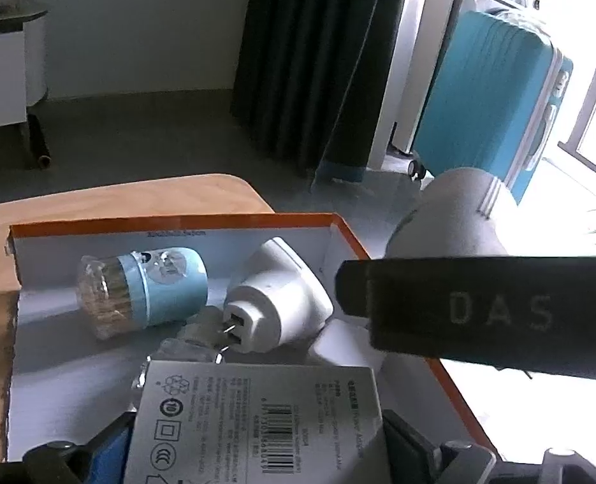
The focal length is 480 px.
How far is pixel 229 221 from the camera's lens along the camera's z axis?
29.3 cm

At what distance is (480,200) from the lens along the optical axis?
0.627 ft

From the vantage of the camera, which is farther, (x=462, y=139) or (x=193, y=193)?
(x=462, y=139)

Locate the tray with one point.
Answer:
(359, 286)

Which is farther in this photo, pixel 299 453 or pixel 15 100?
pixel 15 100

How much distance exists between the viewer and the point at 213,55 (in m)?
1.512

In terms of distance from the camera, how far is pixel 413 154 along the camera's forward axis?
5.121 ft

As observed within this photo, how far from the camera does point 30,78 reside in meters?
0.917

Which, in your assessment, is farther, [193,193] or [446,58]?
[446,58]

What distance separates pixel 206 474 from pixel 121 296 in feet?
0.464

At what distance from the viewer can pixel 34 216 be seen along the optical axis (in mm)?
327

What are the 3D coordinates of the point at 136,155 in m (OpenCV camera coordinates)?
(-0.436, -0.249, 1.248)

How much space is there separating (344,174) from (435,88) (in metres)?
0.439

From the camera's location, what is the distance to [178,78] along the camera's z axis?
1507 mm

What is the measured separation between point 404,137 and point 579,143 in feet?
4.344

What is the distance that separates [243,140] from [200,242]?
1216 millimetres

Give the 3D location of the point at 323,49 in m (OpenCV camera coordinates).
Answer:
(0.072, -0.503, 1.169)

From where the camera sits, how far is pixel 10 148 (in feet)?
3.814
